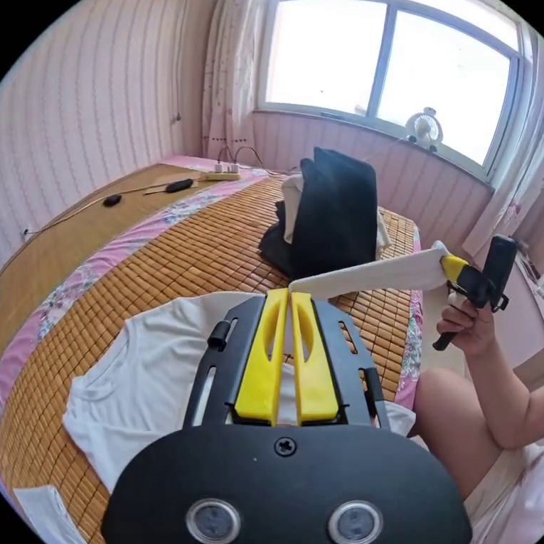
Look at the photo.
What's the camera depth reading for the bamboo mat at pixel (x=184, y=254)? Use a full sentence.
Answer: From the lens, the bamboo mat at pixel (x=184, y=254) is about 59.3 cm away.
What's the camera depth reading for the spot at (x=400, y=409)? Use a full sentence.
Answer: From the lens, the spot at (x=400, y=409) is about 28.2 cm away.
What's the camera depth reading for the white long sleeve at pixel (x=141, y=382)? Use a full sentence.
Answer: From the lens, the white long sleeve at pixel (x=141, y=382) is about 31.7 cm away.
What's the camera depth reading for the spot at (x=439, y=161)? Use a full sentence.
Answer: From the lens, the spot at (x=439, y=161) is about 95.0 cm away.
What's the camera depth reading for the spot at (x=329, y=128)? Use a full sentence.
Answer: From the lens, the spot at (x=329, y=128) is about 125.6 cm away.
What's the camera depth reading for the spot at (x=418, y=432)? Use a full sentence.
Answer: From the lens, the spot at (x=418, y=432) is about 26.0 cm away.
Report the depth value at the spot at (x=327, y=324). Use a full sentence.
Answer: The image puts the spot at (x=327, y=324) at a depth of 9.0 cm.
